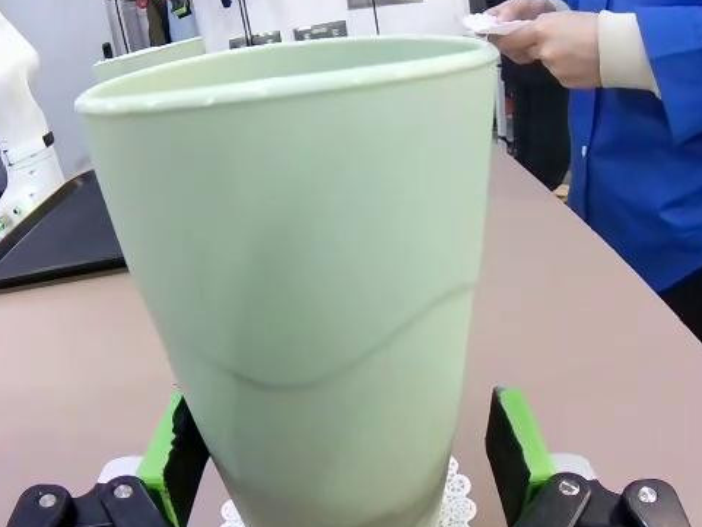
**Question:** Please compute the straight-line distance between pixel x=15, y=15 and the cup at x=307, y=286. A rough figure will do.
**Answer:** about 488 centimetres

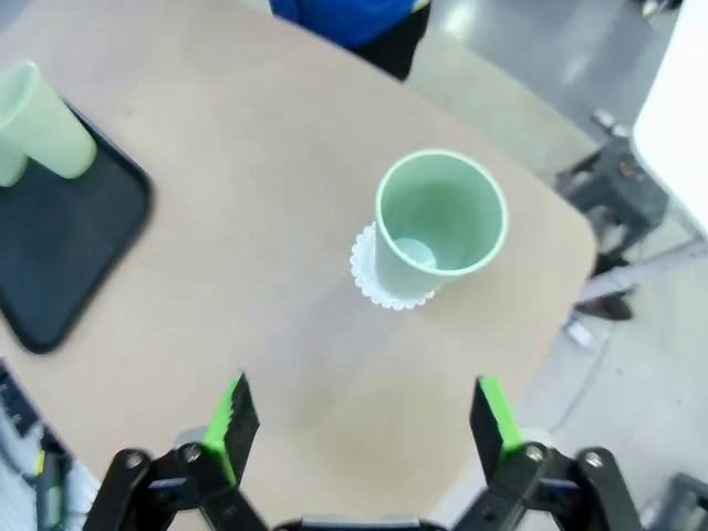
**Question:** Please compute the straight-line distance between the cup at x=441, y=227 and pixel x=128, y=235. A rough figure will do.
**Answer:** about 33 centimetres

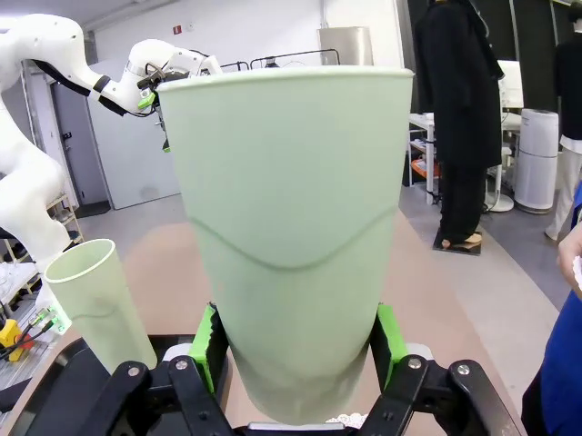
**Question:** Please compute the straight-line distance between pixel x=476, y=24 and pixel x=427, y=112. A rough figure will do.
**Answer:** about 218 centimetres

